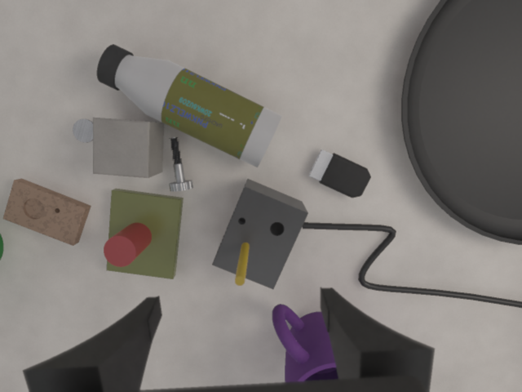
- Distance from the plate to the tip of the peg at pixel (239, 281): 2.5 inches
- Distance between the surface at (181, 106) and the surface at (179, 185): 2.6 inches
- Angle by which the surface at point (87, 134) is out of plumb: 90°
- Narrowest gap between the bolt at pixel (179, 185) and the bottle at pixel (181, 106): 0.3 inches
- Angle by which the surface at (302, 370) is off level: 89°
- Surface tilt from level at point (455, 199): 21°
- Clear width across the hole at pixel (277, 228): 0.4 inches
